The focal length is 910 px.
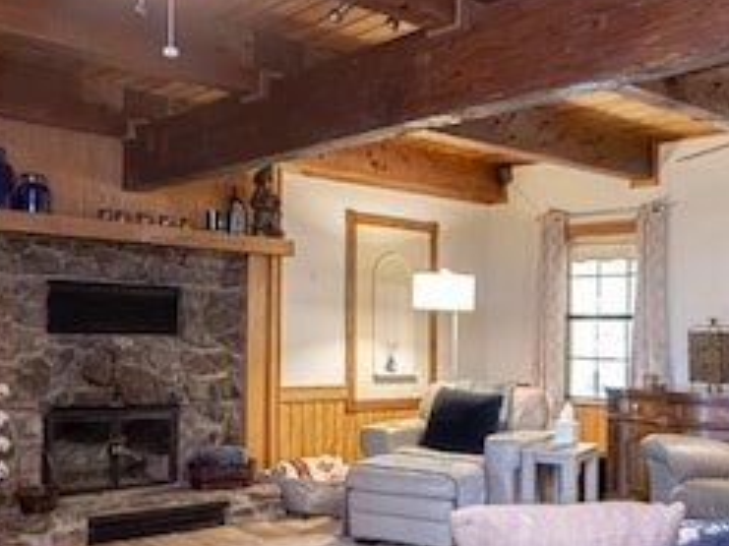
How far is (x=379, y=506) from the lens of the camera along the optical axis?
5.24m

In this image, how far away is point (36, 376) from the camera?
5241 mm

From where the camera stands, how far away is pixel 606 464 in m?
6.79

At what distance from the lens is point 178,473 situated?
19.2 feet

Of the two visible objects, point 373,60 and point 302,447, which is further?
point 302,447

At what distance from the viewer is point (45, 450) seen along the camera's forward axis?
5243mm

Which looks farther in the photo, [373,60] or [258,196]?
[258,196]

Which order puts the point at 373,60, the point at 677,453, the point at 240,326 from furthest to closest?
1. the point at 240,326
2. the point at 677,453
3. the point at 373,60

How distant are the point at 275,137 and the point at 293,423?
111 inches

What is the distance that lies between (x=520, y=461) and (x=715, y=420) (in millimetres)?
1682

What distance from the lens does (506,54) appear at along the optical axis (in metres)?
3.56

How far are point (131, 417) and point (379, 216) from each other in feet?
9.21

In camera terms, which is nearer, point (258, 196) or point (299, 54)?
point (299, 54)

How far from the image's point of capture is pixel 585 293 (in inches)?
305

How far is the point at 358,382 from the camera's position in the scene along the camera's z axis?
7274mm

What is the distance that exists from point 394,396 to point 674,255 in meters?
2.38

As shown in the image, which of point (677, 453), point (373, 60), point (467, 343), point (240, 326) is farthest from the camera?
point (467, 343)

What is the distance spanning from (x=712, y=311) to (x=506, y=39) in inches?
158

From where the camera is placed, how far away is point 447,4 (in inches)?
144

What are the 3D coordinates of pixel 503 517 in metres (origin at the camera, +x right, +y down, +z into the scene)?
(0.24, 0.43, 1.60)

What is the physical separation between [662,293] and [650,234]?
0.45m

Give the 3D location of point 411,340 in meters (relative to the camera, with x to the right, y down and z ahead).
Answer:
(0.36, 0.59, 7.75)

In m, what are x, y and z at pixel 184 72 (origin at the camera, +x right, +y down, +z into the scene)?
(-0.88, -0.95, 4.38)
